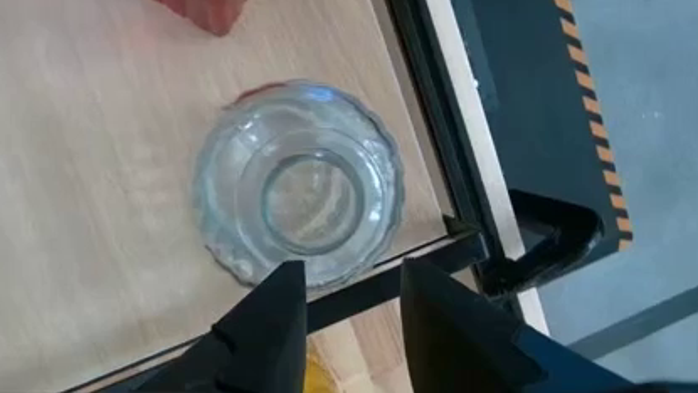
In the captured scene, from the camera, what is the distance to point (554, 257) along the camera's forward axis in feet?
1.247

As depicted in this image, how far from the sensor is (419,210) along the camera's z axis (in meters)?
0.234

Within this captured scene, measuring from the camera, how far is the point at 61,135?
0.648 ft

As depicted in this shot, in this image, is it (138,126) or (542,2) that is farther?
(542,2)

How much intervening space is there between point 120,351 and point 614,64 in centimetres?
140.8

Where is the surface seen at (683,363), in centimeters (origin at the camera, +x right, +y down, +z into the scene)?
(87.9, 44.2, 151.2)

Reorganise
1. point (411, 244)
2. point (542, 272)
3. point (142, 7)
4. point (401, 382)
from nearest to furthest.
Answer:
1. point (142, 7)
2. point (411, 244)
3. point (542, 272)
4. point (401, 382)

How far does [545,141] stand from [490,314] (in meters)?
1.317

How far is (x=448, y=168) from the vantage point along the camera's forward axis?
0.390 meters

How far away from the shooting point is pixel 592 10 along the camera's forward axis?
4.346 feet

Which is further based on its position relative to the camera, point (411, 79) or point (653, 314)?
point (653, 314)

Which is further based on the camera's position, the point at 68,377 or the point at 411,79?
the point at 411,79

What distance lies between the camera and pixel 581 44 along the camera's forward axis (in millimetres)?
1327

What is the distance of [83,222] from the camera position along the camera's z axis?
7.99 inches

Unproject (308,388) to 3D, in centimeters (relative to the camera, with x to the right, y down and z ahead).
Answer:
(-2.5, 11.7, 33.2)

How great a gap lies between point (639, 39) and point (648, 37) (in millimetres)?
23

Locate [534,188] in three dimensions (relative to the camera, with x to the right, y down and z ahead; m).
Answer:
(0.431, -0.018, 1.322)

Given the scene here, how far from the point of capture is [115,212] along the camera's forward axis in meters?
0.205

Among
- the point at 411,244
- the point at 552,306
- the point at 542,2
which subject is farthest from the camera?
the point at 552,306

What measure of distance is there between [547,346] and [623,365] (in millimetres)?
1606

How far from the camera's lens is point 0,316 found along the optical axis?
20.0 centimetres

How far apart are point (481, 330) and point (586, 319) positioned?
1496mm

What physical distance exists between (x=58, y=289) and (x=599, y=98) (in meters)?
1.383
